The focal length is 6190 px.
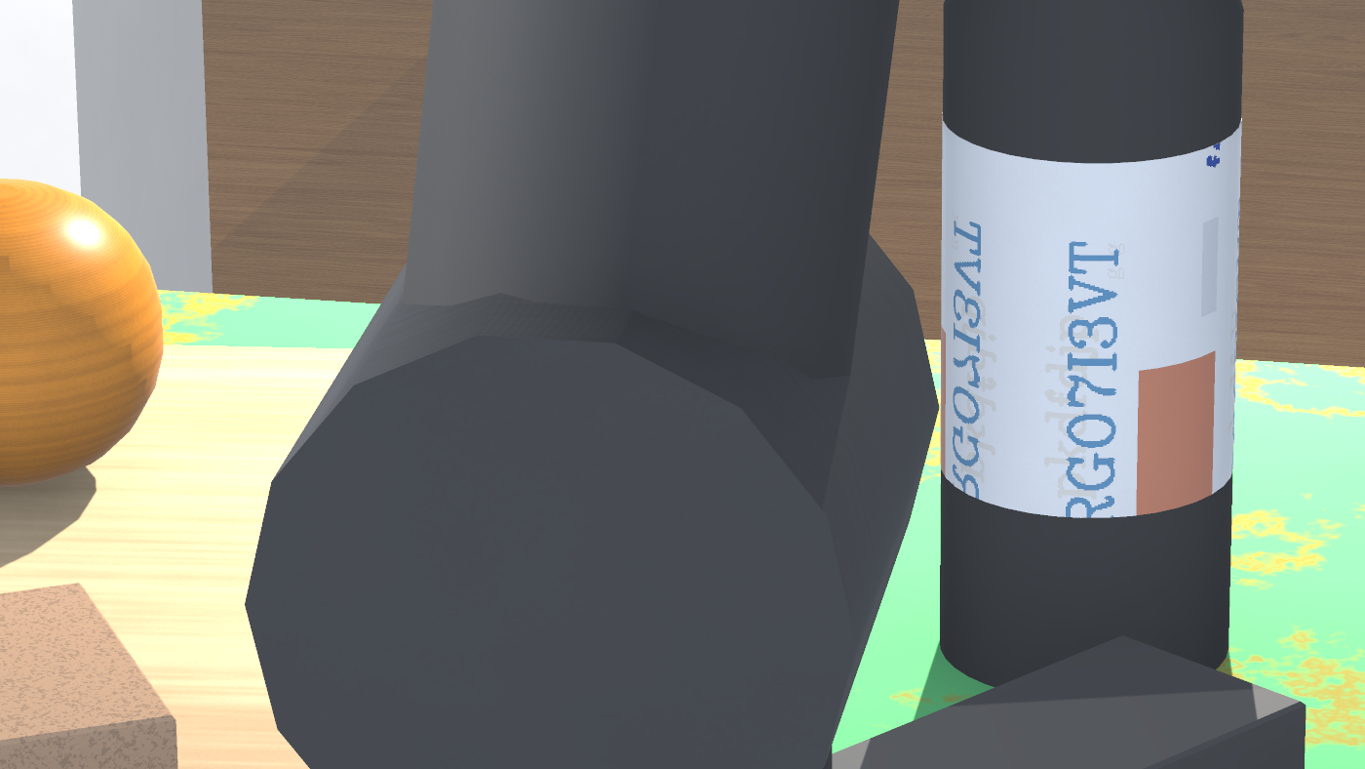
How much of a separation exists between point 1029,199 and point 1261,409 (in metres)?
0.204

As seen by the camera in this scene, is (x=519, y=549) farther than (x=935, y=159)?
No

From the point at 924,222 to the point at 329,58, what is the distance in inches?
19.95

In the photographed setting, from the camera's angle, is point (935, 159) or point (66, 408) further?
point (935, 159)

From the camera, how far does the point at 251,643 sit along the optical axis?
1.289 metres

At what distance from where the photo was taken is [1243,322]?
3.545 meters

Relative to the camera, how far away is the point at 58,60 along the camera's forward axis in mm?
3125

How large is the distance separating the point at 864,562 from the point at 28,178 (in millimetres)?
2197

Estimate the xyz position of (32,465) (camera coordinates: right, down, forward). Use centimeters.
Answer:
(-14.2, 1.8, 135.2)

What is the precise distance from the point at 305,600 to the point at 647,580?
0.056m

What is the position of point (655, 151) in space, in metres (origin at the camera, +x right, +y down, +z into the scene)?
(-0.004, -0.036, 0.966)

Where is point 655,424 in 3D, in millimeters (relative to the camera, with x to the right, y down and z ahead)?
(-4, 6, 965)

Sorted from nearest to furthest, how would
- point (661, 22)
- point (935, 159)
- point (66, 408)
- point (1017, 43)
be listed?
point (661, 22) < point (1017, 43) < point (66, 408) < point (935, 159)

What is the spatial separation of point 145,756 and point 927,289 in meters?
2.424

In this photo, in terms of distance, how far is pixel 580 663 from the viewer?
98.2 cm

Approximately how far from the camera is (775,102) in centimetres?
96.9

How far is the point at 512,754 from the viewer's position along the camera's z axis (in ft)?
3.246

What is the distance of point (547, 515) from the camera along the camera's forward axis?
0.974 metres

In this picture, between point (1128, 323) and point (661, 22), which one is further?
point (1128, 323)

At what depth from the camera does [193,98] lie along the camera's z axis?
333.7 centimetres

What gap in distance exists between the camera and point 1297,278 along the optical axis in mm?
3614

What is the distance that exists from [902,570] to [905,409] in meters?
0.285

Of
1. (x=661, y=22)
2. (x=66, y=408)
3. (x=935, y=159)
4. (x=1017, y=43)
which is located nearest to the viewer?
(x=661, y=22)
